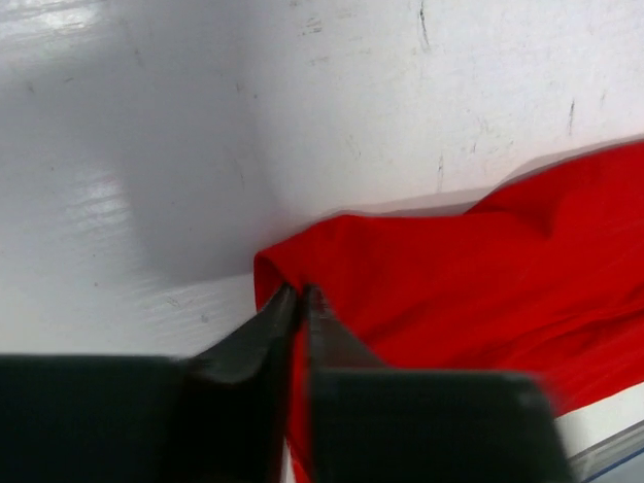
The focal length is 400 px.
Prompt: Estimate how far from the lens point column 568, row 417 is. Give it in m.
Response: It's roughly 0.347 metres from the lens.

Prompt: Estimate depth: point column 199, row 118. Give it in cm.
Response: About 12.1 centimetres from the camera.

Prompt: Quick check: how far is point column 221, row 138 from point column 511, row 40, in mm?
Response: Looks like 108 millimetres.

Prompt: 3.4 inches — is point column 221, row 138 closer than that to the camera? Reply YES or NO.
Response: NO.

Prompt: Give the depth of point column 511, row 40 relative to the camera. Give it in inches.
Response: 5.6 inches from the camera.

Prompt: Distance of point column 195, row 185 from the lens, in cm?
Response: Roughly 13.1 centimetres from the viewpoint.

